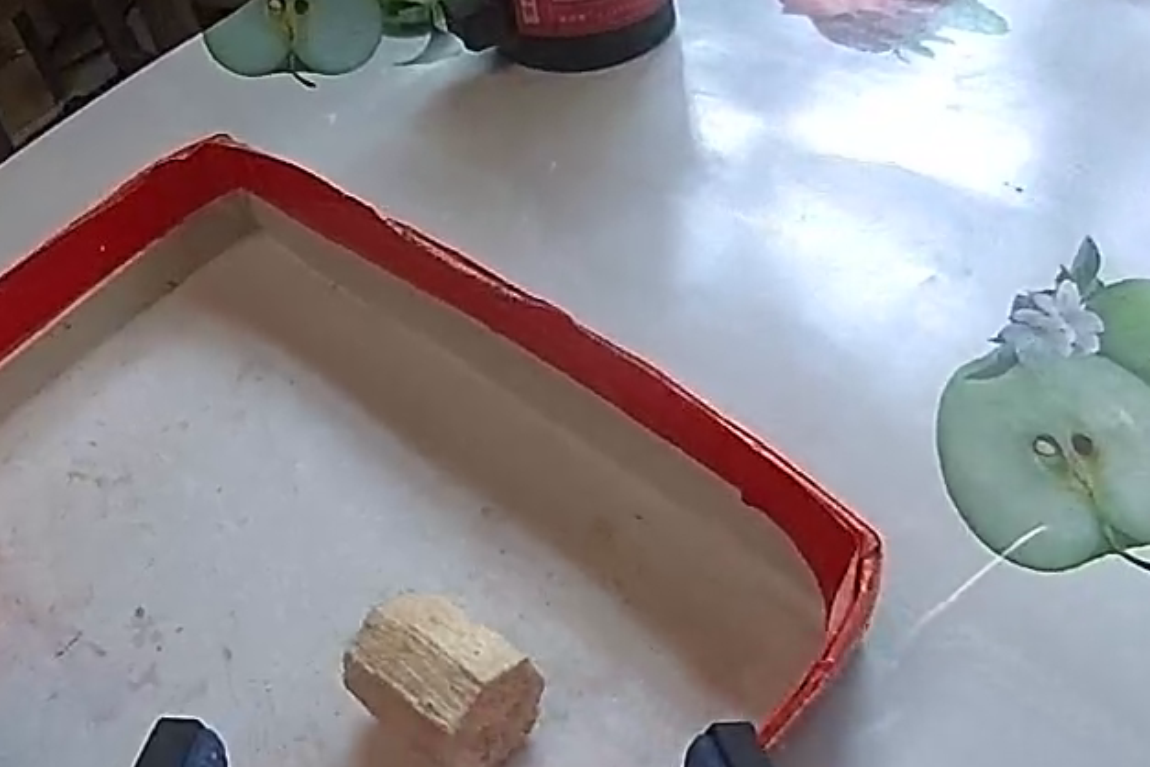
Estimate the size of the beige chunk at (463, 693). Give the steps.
Physical size ≈ 3.3 cm
Opposite edges: (362, 624), (526, 736)
Size in the image = √((526 - 362)² + (736 - 624)²) = 199 px
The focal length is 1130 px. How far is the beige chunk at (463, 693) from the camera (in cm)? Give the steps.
Depth = focal length · physical size / size in the image = 1130 · 3.3 / 199 = 18.7 cm
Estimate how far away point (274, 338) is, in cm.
27.0
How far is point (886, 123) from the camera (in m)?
0.276
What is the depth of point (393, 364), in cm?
25.6
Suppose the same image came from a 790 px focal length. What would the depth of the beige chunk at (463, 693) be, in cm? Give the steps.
Depth = focal length · physical size / size in the image = 790 · 3.3 / 199 = 13.1 cm
